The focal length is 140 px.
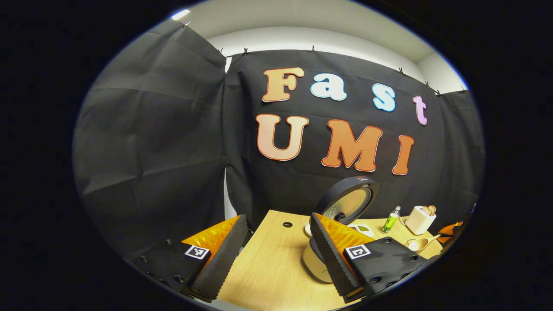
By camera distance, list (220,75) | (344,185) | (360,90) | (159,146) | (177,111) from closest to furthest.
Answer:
(344,185) → (159,146) → (177,111) → (360,90) → (220,75)

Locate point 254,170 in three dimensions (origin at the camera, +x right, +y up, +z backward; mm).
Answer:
(-165, -107, -989)

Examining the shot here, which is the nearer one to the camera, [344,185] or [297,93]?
[344,185]

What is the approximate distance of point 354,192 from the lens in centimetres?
36.7

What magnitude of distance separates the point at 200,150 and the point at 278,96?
619 mm

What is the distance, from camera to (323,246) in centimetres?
9.0

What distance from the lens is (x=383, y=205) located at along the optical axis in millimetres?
730

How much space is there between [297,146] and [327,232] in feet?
2.444

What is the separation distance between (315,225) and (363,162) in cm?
78.1

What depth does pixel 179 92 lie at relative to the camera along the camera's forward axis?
49.8 centimetres

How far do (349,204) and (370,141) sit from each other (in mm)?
541

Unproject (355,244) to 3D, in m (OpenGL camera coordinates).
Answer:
(0.059, -0.074, -0.072)

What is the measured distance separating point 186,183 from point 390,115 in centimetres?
132.9

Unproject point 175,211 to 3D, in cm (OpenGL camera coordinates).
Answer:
(-52.5, -31.5, -51.2)

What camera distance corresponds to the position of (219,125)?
915 mm

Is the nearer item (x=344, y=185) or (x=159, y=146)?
(x=344, y=185)

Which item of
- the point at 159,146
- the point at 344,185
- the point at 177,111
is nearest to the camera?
the point at 344,185

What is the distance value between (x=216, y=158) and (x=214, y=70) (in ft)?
2.427

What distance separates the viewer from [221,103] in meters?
0.912

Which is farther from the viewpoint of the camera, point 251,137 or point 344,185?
point 251,137

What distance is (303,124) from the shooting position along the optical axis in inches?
31.16

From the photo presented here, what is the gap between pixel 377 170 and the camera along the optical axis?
0.719m

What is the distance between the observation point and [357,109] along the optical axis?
27.85 inches
